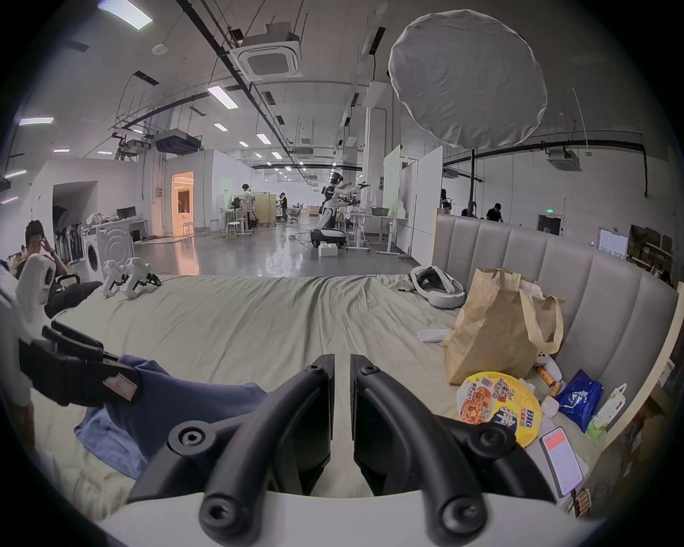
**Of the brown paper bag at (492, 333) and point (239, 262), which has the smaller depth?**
The brown paper bag at (492, 333), it seems.

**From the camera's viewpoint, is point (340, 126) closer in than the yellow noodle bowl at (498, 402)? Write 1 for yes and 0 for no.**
0

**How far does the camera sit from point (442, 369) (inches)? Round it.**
Its depth is about 16 inches.

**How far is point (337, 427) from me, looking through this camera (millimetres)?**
Its depth is about 281 millimetres.

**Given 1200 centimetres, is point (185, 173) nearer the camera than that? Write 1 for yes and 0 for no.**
1

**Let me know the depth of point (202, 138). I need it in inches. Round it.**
190 inches from the camera.

